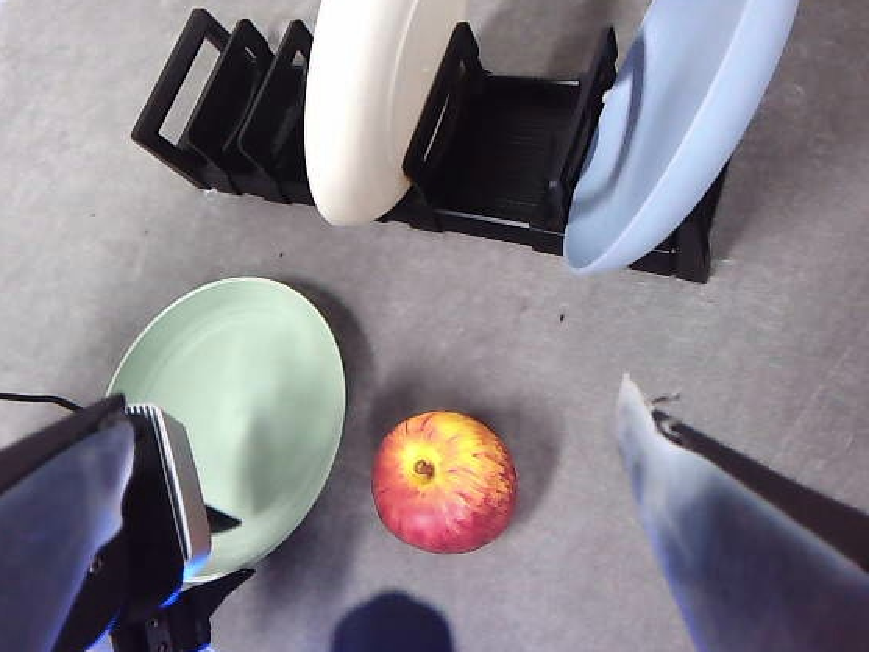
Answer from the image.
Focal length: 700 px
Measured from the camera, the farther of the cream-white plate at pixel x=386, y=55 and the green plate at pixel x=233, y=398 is the green plate.
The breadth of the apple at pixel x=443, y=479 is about 7 cm.
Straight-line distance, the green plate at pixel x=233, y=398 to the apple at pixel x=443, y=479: 20 cm.
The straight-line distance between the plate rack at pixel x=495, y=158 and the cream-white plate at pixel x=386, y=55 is 16 cm.
